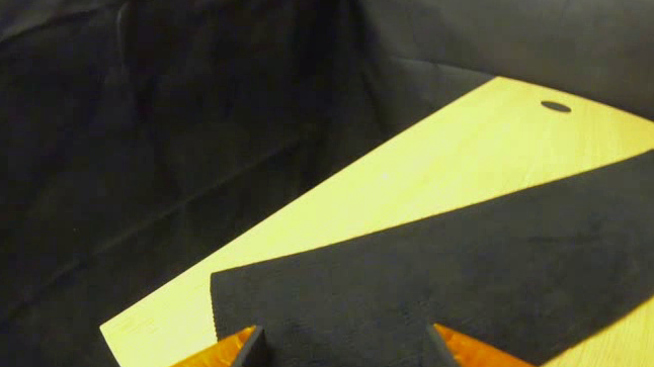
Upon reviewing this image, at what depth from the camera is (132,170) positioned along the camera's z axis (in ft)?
1.263

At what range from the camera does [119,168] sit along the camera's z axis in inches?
14.57

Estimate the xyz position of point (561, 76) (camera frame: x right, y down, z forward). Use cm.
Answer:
(48.6, -26.8, 50.8)

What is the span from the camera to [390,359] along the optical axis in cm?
12.5

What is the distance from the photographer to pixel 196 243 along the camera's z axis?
50.3 centimetres

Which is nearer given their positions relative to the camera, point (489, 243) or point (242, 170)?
point (489, 243)

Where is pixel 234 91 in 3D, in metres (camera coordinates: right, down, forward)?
(-0.153, -0.172, 0.491)

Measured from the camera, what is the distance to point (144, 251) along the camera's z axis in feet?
1.385

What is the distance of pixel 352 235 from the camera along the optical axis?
0.714 ft

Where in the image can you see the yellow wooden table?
(470, 156)

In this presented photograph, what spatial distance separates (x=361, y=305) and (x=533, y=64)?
2.214ft

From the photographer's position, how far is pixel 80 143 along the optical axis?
315 mm

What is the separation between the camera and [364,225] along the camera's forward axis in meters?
0.225

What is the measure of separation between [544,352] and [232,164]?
0.514m

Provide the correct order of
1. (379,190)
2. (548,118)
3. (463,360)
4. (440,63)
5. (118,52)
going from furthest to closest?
(440,63)
(548,118)
(118,52)
(379,190)
(463,360)

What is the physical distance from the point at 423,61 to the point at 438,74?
53 mm

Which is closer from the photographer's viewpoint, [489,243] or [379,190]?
[489,243]

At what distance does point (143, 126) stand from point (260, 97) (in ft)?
0.731
